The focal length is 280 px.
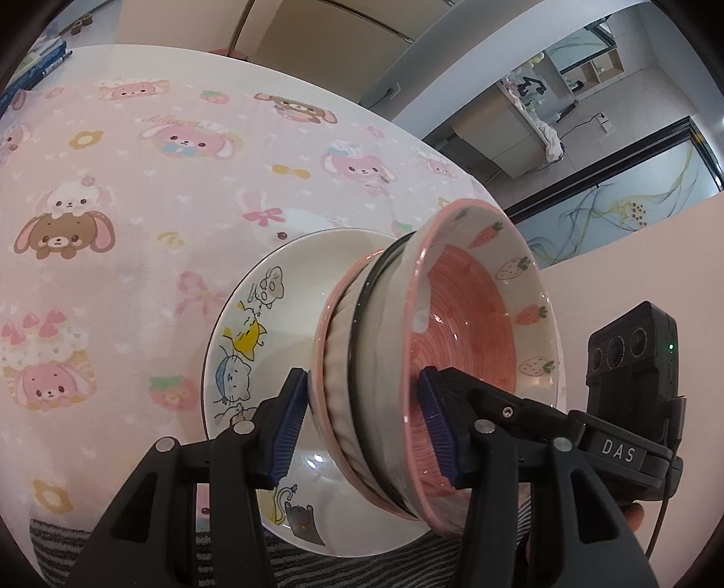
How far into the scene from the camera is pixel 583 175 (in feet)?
4.311

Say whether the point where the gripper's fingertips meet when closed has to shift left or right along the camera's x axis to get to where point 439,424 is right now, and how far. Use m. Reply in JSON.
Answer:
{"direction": "right", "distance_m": 0.026}

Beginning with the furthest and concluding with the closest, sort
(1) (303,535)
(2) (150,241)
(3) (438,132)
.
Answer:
1. (3) (438,132)
2. (2) (150,241)
3. (1) (303,535)

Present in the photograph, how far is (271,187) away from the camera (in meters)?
0.197

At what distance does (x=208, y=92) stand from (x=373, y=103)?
1474mm

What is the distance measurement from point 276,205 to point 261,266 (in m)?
0.092

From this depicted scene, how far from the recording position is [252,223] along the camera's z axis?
181 mm

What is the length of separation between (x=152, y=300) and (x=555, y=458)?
19.7 cm

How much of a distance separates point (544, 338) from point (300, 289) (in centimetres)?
13.7

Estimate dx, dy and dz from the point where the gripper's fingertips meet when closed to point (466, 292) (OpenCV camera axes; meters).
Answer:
(0.053, -0.040, 0.001)

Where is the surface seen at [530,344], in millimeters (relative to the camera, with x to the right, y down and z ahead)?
(91, 22, 128)

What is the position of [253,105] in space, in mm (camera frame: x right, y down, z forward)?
(-104, -193, 207)

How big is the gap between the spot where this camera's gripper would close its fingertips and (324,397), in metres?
0.042

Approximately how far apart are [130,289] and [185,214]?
0.205ft

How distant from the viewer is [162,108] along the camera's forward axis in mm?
152

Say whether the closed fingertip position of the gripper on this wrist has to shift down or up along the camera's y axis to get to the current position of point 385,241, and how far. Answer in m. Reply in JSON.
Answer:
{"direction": "up", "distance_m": 0.075}

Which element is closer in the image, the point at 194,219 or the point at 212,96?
the point at 194,219

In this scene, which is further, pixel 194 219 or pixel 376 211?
pixel 376 211

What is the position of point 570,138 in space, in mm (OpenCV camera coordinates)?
(1526, -1193, 1319)

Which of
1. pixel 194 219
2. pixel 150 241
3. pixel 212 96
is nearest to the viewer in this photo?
pixel 150 241

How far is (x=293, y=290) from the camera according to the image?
0.504 ft

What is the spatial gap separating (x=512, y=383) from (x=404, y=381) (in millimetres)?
108

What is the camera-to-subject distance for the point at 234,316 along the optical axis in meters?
0.118

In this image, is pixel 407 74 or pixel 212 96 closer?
pixel 212 96

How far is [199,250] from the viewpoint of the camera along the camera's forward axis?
15.5 centimetres

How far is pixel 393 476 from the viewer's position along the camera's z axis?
6.9cm

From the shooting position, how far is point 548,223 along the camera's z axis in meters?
1.668
